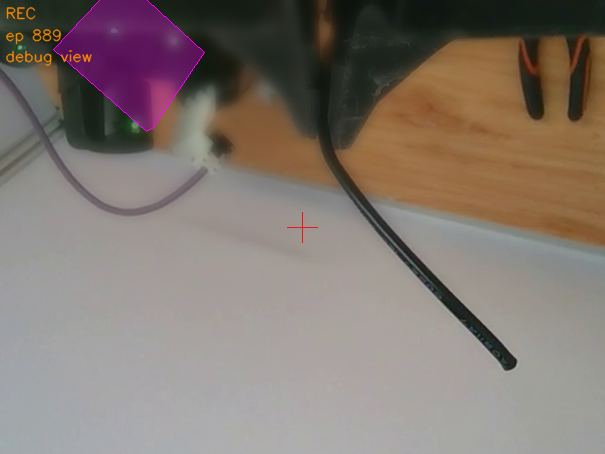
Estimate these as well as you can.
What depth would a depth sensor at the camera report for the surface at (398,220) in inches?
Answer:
about 28.2 inches
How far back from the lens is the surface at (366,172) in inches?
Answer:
about 27.5 inches
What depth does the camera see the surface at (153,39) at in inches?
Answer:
about 18.7 inches
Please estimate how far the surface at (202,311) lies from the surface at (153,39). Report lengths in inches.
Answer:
about 13.3 inches
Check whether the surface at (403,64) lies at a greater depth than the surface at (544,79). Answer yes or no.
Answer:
no
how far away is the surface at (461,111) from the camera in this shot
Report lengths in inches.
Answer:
about 22.1 inches
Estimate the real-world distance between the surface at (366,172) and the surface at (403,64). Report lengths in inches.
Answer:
about 24.2 inches
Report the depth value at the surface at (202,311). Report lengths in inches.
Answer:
about 26.7 inches
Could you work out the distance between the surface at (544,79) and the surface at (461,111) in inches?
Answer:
about 3.7 inches
